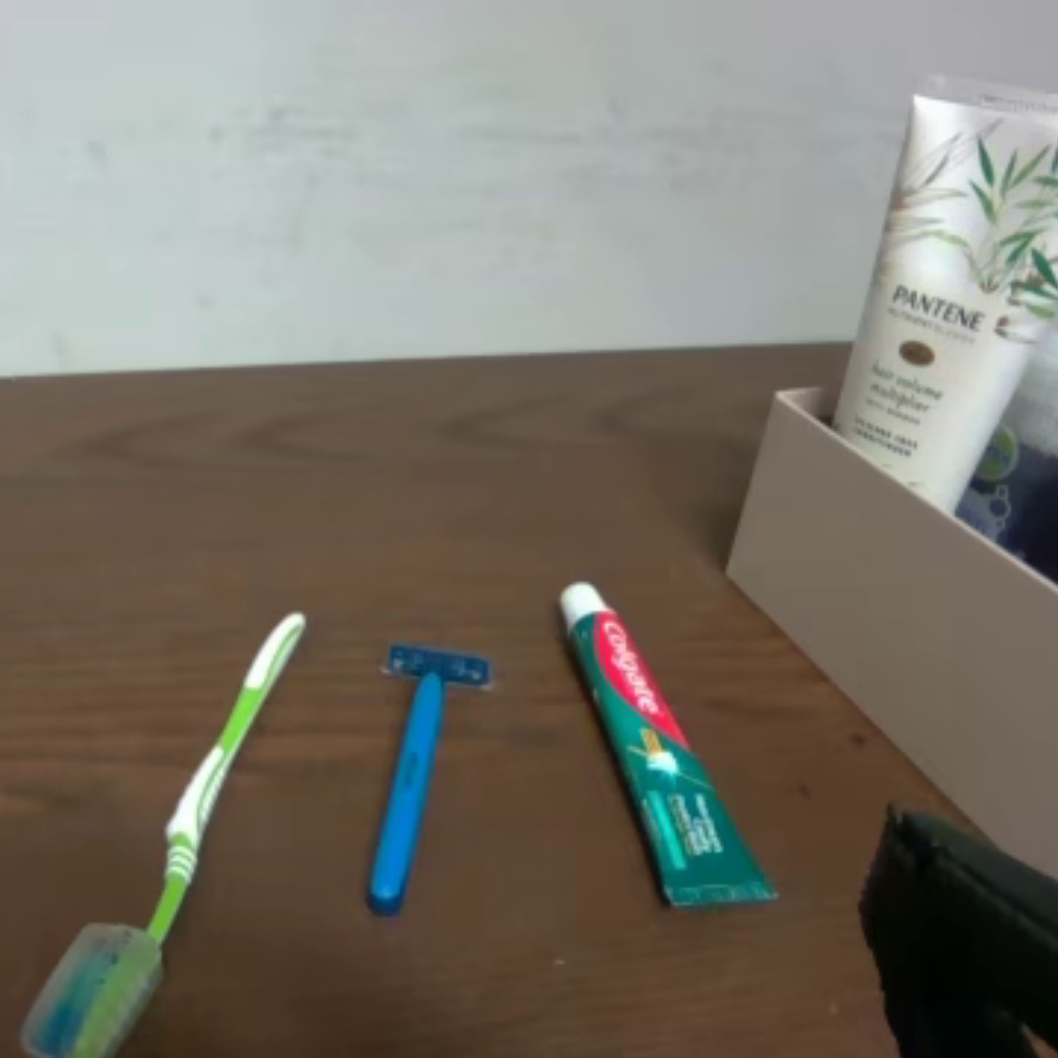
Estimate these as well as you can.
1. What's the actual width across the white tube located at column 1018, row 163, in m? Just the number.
0.060
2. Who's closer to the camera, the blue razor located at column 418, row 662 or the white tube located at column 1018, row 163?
white tube
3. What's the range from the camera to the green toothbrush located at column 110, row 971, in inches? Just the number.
9.8
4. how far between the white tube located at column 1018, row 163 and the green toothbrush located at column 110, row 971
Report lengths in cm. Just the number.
35.5
